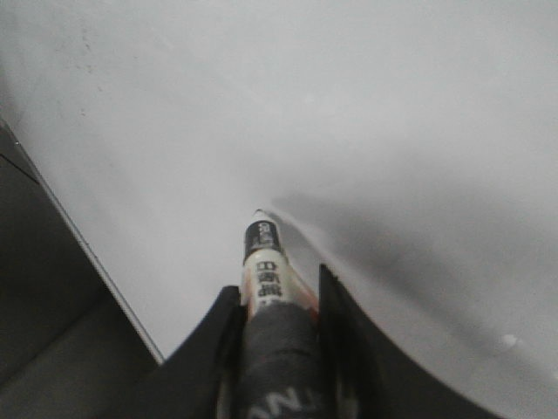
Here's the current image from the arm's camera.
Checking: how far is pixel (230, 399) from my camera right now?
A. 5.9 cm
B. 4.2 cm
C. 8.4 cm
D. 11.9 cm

C

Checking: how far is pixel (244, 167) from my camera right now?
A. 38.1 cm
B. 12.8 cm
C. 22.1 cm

C

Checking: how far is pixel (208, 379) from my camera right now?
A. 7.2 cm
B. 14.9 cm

A

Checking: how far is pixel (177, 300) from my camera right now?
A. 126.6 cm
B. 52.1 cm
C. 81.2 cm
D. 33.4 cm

D

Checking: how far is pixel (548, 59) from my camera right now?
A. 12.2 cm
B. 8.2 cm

A

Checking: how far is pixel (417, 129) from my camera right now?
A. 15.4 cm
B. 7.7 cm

A

